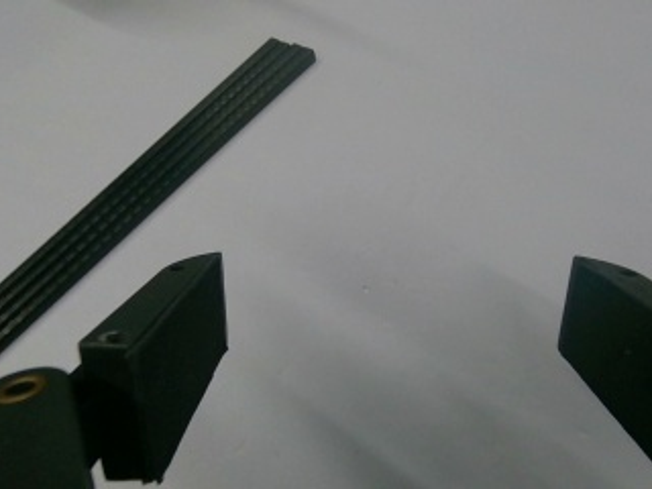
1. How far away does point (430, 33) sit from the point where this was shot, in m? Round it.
0.21 meters.
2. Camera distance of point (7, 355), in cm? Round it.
15 centimeters.
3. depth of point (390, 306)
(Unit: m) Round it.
0.14 meters.
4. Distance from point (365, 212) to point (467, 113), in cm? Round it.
6 centimeters.
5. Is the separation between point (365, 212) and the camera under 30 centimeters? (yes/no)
Yes.
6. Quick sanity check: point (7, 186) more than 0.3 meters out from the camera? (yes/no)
No.
